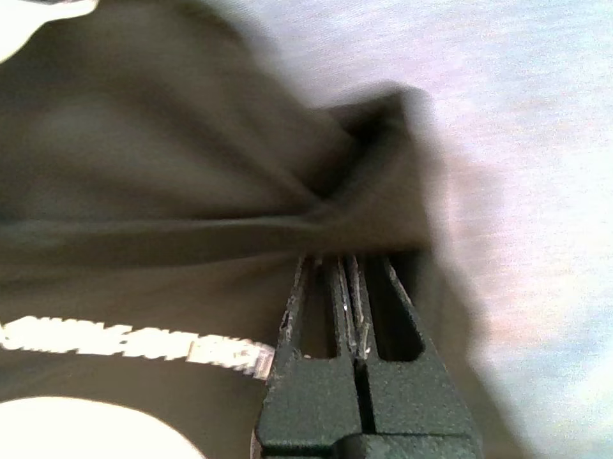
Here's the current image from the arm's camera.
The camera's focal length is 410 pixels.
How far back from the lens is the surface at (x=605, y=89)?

The camera is 13.2 cm from the surface at (x=605, y=89).

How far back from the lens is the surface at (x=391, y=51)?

The camera is 11.5 cm from the surface at (x=391, y=51).

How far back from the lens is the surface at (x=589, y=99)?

The camera is 13.2 cm from the surface at (x=589, y=99).

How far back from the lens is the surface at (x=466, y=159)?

The camera is 13.0 cm from the surface at (x=466, y=159).

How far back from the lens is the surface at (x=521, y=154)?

The camera is 13.3 cm from the surface at (x=521, y=154).

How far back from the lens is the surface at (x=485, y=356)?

The camera is 15.5 cm from the surface at (x=485, y=356).

